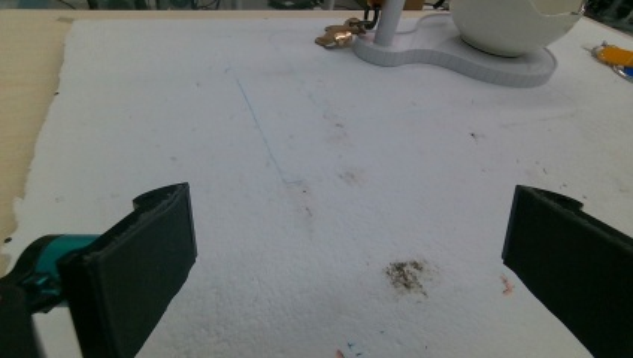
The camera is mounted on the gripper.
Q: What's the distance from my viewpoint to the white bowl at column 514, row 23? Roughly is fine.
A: 32 cm
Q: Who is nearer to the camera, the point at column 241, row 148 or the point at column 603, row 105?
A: The point at column 241, row 148
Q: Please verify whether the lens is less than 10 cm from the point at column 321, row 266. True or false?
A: False
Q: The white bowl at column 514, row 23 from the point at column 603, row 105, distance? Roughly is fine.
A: 14 cm
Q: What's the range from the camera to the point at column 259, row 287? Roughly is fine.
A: 16 cm
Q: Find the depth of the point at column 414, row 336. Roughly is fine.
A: 15 cm
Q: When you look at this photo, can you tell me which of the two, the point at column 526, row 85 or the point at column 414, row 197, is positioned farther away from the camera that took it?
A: The point at column 526, row 85
